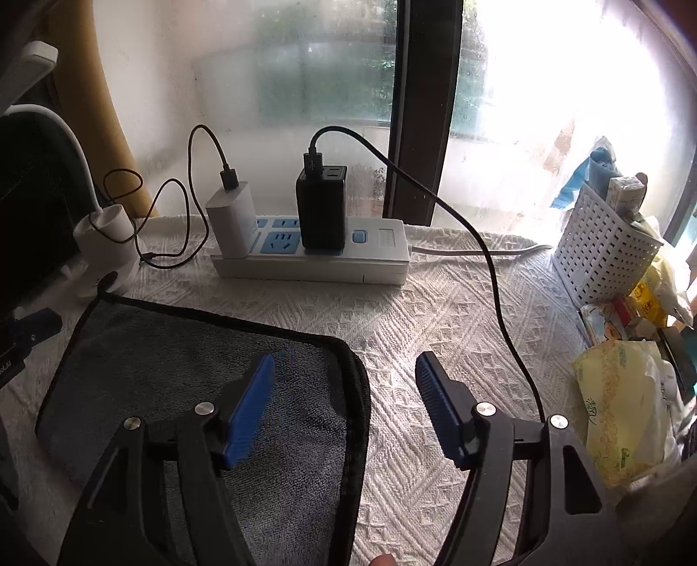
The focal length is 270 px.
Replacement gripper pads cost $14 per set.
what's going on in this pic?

A two-jawed gripper is held over a surface with a gray cloth on it, with a power strip near the window and a basket of odds and ends to the right.

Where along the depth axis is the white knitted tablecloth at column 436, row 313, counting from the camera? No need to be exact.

Approximately 22 cm.

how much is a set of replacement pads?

$14

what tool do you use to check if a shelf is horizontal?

a spirit level

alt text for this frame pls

Black gripper jaws with blue pads over a cloth-covered surface by a window, with chargers and clutter around.

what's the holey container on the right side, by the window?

a white perforated plastic basket

